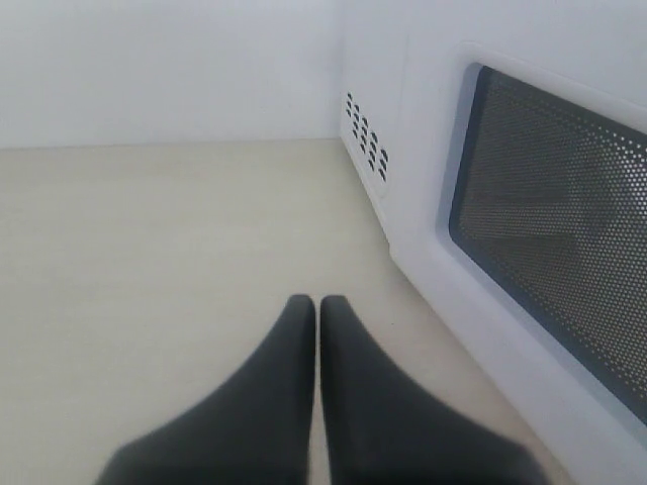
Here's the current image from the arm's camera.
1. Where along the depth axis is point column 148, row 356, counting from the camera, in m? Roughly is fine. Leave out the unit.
0.36
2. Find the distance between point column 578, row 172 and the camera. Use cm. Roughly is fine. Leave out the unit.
24
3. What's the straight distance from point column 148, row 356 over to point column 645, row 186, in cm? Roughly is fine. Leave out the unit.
32
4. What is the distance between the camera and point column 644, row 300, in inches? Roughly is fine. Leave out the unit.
9
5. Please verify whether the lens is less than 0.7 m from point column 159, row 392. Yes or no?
Yes.
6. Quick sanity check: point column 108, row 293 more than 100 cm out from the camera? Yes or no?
No.
